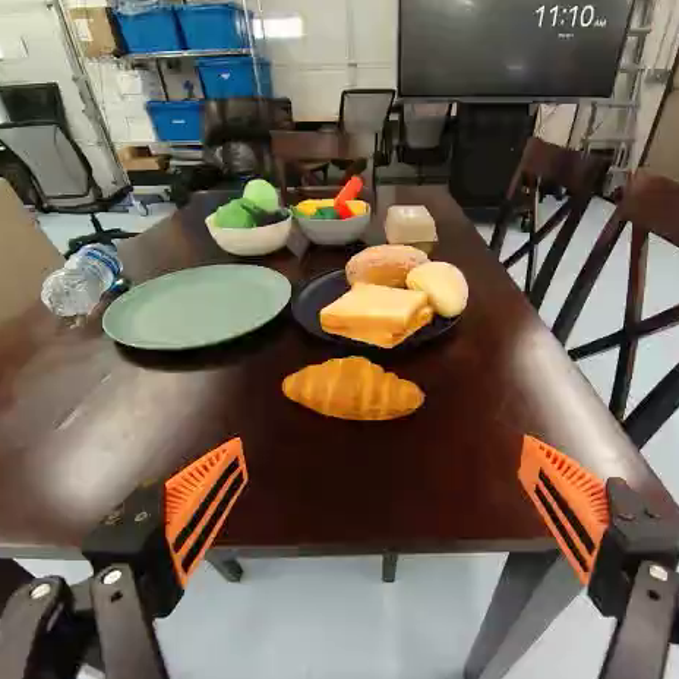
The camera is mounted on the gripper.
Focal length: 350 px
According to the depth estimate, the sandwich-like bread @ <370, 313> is 0.41 m from the camera.
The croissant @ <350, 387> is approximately 0.06 m in width.
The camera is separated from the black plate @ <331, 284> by 0.57 m.
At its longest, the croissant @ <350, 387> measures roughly 0.14 m.
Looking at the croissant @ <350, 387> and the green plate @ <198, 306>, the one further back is the green plate.
